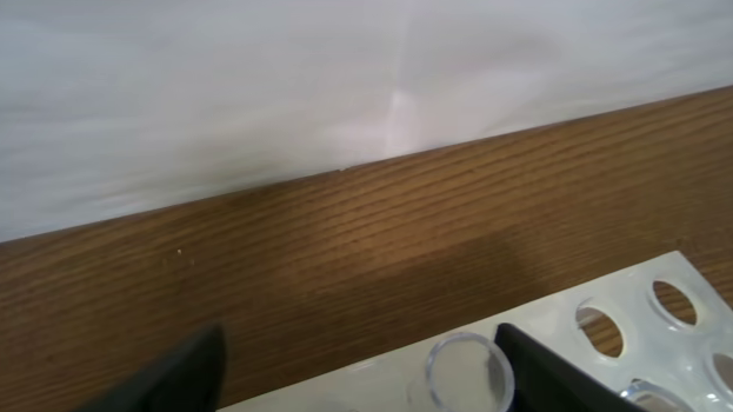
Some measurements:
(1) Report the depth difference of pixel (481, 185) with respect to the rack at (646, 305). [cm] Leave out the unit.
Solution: 14.6
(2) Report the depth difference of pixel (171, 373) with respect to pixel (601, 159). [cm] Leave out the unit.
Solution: -22.2
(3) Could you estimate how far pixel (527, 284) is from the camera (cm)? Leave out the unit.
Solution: 22.9
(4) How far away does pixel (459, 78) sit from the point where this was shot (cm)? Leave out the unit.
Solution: 24.5
